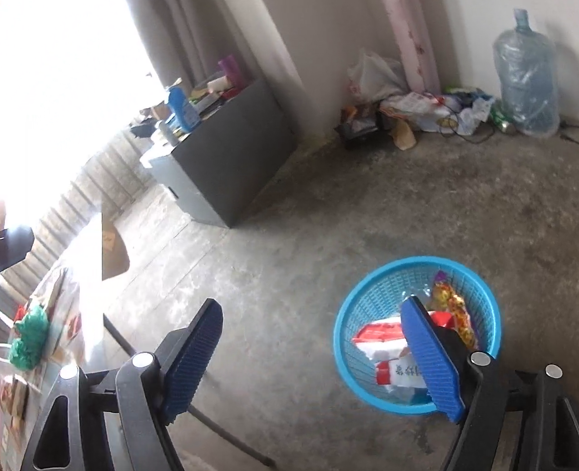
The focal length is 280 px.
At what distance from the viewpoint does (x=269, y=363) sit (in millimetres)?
650

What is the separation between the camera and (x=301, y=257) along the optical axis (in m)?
0.843

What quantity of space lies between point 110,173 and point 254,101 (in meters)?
1.570

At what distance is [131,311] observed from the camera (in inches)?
41.96

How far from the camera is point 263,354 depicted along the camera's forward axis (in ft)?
2.217

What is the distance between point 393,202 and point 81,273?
0.828m

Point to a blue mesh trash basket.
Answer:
(353, 297)

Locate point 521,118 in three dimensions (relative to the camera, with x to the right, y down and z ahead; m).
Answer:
(0.854, -0.441, 0.699)

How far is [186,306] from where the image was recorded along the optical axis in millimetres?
923

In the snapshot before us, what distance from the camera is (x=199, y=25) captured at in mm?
1013

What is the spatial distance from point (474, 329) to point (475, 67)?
122.4cm

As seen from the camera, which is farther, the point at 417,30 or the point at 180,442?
the point at 417,30

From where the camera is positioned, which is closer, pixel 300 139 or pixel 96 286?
pixel 96 286

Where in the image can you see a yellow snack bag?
(455,310)

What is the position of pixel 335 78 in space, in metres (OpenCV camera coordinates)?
(0.201, -0.724, 1.127)

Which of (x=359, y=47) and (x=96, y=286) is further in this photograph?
(x=359, y=47)

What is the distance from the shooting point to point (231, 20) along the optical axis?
1022mm

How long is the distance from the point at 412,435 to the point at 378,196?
699mm

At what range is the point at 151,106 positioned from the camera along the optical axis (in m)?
1.316
